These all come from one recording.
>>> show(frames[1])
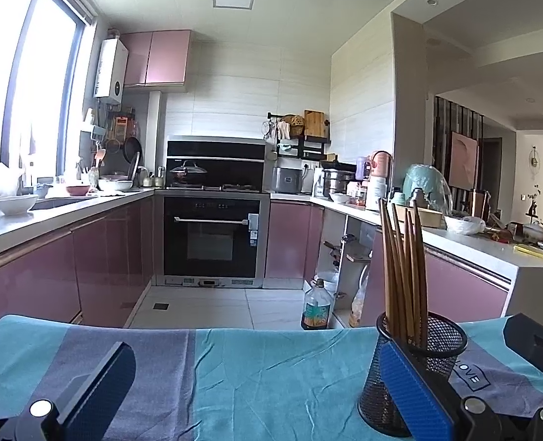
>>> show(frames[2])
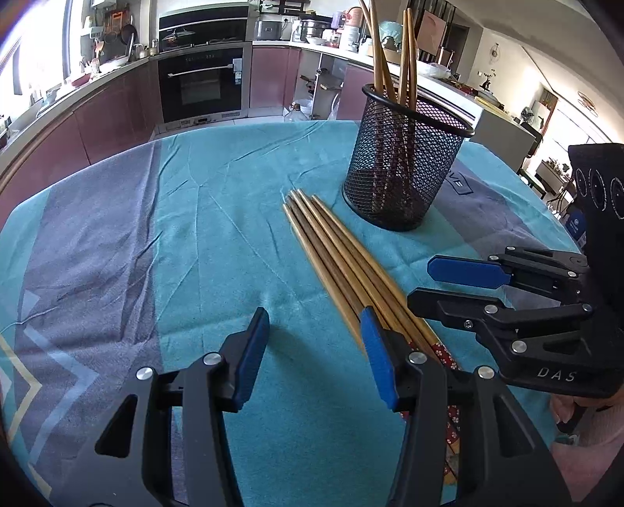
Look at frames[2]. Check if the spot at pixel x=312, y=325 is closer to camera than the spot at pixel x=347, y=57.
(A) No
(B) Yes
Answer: B
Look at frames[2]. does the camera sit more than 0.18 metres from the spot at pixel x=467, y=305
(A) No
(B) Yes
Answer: A
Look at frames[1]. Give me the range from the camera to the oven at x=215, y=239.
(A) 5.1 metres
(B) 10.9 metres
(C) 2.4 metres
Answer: C
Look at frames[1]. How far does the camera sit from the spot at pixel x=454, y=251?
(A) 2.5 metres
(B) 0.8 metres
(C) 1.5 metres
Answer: B
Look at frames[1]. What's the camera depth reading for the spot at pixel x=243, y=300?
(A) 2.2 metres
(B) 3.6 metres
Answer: A
